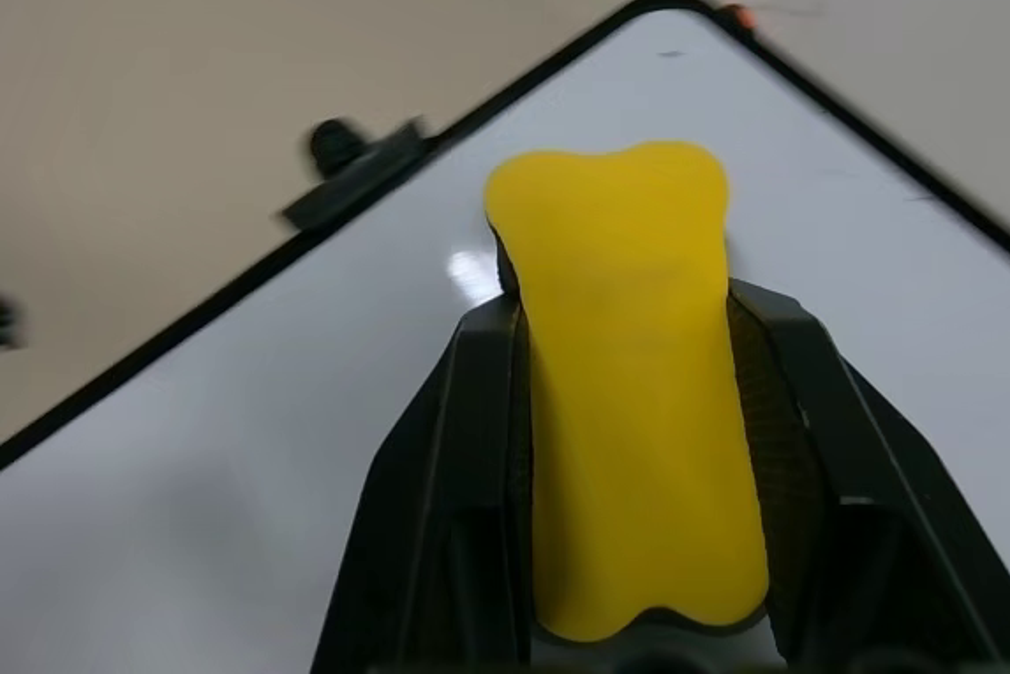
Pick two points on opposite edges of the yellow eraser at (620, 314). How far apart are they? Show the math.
Actual size ≈ 6.6 cm
Endpoints: (601, 155), (655, 607)
Apparent size = √((655 - 601)² + (607 - 155)²) = 455 px
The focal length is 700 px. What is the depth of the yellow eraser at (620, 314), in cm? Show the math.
Distance = focal length × actual size / apparent size = 700 × 6.6 / 455 = 10.2 cm
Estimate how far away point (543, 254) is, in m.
0.101
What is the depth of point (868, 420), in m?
0.069
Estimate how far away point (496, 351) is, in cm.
8.0
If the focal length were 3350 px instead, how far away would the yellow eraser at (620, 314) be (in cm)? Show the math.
Distance = focal length × actual size / apparent size = 3350 × 6.6 / 455 = 48.6 cm
